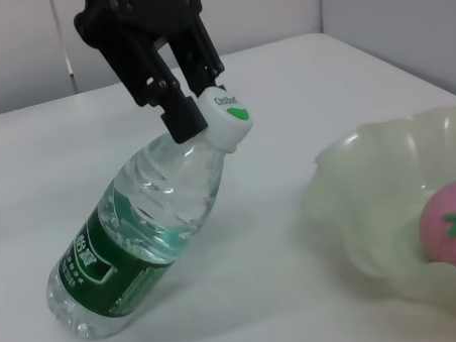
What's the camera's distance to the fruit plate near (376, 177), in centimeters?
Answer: I'd say 46.8 centimeters.
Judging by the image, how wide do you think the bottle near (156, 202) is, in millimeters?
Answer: Just about 55 millimeters.
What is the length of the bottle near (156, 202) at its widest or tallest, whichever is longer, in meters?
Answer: Looks like 0.178 meters.
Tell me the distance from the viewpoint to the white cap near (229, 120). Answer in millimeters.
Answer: That's 325 millimeters.
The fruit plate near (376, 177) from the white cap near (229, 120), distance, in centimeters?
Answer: Looks like 18.9 centimeters.
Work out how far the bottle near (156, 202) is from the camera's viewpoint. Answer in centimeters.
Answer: About 33.4 centimeters.
